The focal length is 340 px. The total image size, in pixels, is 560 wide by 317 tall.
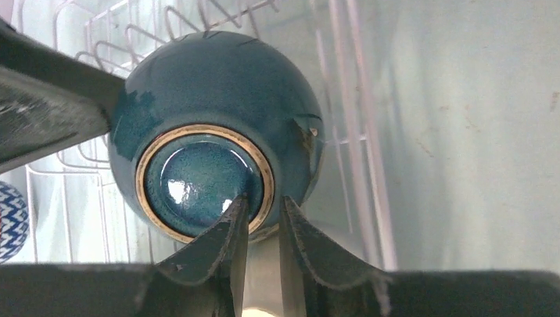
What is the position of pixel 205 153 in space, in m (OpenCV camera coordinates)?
(-0.032, -0.002, 0.140)

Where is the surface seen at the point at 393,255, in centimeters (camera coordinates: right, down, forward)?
(7.2, 6.3, 21.9)

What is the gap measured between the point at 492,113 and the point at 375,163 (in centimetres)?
7.1

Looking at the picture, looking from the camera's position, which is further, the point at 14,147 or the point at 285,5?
the point at 285,5

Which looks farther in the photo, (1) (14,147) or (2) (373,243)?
(2) (373,243)

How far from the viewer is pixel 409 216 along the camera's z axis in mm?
215

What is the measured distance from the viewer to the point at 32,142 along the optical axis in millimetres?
136

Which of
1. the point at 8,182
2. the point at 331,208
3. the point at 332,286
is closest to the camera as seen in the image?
the point at 332,286

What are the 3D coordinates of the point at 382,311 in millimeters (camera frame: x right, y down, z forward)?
(10, 14, 32)

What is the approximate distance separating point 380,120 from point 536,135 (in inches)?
3.28

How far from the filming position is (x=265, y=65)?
0.502ft

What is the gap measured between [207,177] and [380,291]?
0.118 m

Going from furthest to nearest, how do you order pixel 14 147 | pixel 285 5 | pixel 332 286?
pixel 285 5 > pixel 14 147 > pixel 332 286

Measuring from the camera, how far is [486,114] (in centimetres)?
19.7

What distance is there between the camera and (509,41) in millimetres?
192

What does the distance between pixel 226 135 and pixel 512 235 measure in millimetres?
168

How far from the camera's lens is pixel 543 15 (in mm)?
186

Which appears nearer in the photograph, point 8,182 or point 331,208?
point 331,208

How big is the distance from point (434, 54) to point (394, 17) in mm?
36

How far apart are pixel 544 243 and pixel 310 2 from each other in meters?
0.209

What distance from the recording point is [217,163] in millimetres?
141

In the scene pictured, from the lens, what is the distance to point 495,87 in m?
0.195

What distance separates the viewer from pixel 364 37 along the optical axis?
0.231 m
